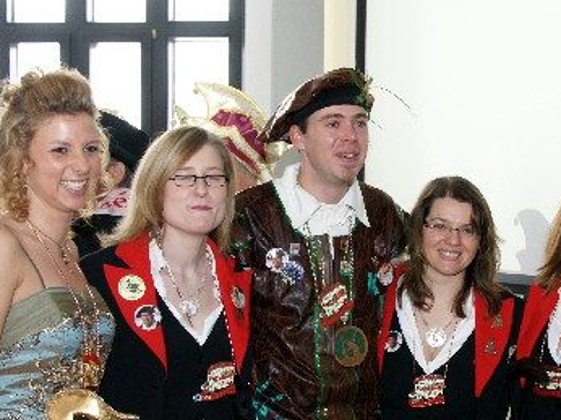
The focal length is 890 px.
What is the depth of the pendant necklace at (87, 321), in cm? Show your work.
Endpoints: (28, 218), (61, 391)
Actual span ≈ 31.8 cm
Apparent span = √((61 - 28)² + (391 - 218)²) = 176 px
Distance = focal length × actual span / apparent span = 890 × 31.8 / 176 = 160.8 cm
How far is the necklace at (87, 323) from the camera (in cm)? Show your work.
Endpoints: (28, 218), (65, 388)
Actual span ≈ 31.4 cm
Apparent span = √((65 - 28)² + (388 - 218)²) = 174 px
Distance = focal length × actual span / apparent span = 890 × 31.4 / 174 = 160.6 cm
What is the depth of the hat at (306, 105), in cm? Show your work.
Endpoints: (259, 136), (373, 95)
Actual span ≈ 26.3 cm
Apparent span = √((373 - 259)² + (136 - 95)²) = 121 px
Distance = focal length × actual span / apparent span = 890 × 26.3 / 121 = 193.4 cm
